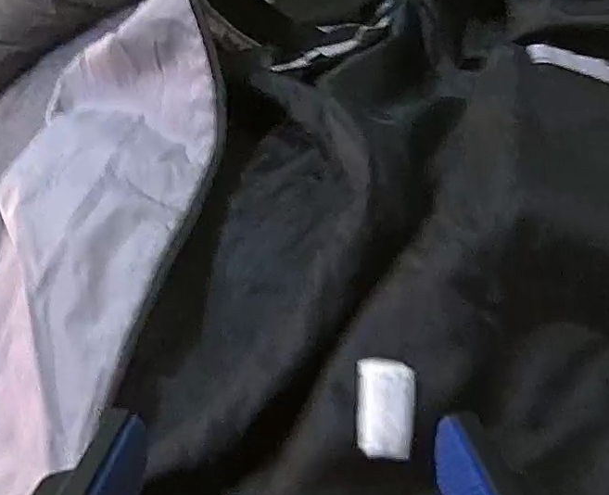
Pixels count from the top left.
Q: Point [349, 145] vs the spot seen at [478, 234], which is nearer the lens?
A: The spot seen at [478, 234].
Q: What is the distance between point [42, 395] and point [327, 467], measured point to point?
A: 6 inches.
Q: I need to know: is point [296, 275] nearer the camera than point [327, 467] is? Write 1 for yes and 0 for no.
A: 0
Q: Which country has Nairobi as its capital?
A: Nairobi is the capital of Kenya.
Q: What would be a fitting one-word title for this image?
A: Fabric
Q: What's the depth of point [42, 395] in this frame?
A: 10 inches.
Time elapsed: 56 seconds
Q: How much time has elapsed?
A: 56 seconds have elapsed.
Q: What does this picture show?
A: A small white object rests on dark, wrinkled fabric with a pale section on the left, and blue-tipped gripper fingers show at the bottom edge.
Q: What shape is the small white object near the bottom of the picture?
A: It is roughly rectangular, like a short, upright block or cylinder.
